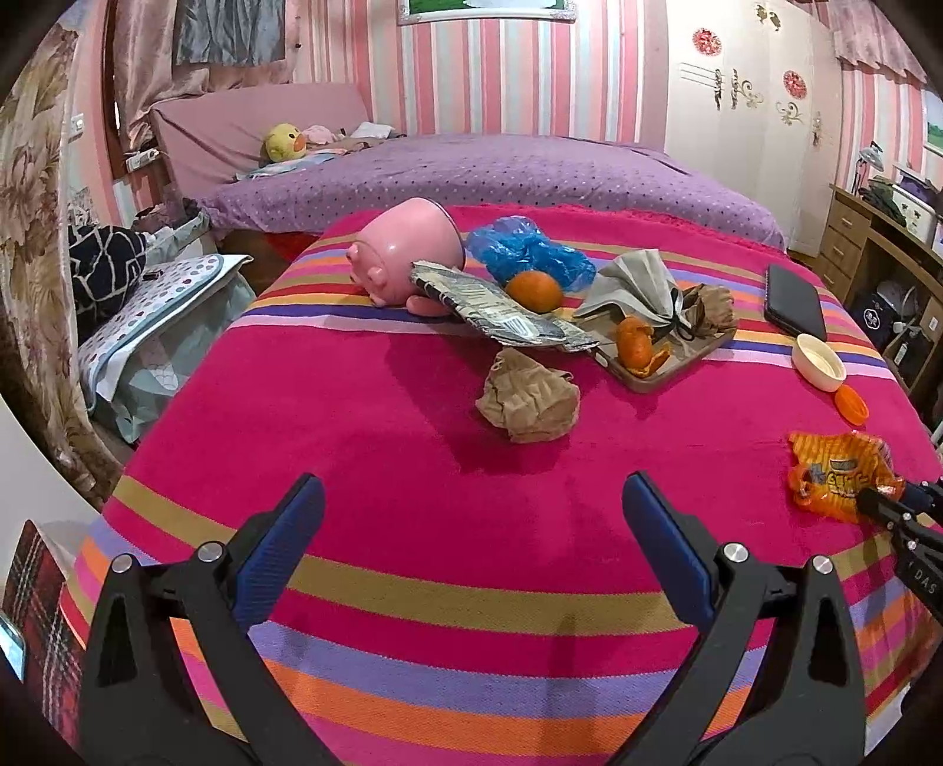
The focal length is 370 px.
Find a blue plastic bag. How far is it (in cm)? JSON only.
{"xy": [531, 251], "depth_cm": 25.5}
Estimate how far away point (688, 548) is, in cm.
6.8
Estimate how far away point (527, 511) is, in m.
0.150
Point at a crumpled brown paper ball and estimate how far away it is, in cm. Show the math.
Position in the image: (528, 401)
Edge pixels: (512, 441), (545, 367)
Span in pixels = √((545 - 512)² + (441 - 367)²) = 81 px
Physical span ≈ 3.8 cm
Depth = focal length · physical span / span in pixels = 370 · 3.8 / 81 = 17.4 cm
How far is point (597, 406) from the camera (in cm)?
19.9
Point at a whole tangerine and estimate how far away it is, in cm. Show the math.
Position in the image: (534, 290)
Edge pixels: (515, 275), (557, 307)
Span in pixels = √((557 - 515)² + (307 - 275)²) = 53 px
Physical span ≈ 3.6 cm
Depth = focal length · physical span / span in pixels = 370 · 3.6 / 53 = 25.1 cm
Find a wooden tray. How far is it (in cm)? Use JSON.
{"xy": [686, 362], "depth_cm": 21.3}
